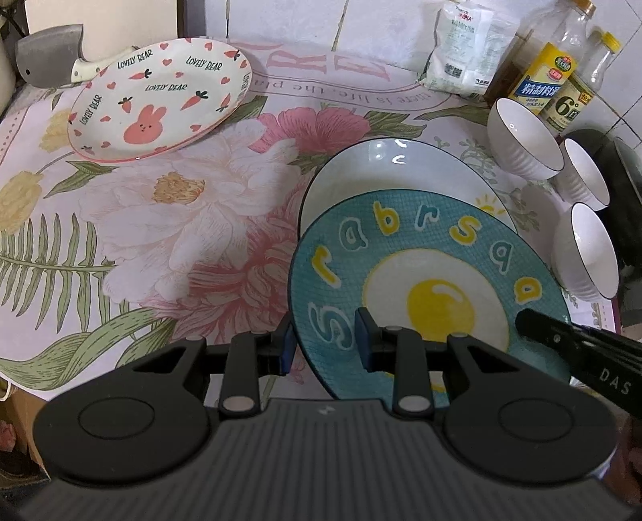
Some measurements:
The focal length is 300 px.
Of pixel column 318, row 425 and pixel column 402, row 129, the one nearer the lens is pixel column 318, row 425.
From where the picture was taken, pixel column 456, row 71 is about 322 mm away.
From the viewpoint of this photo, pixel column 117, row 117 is 241 mm away.
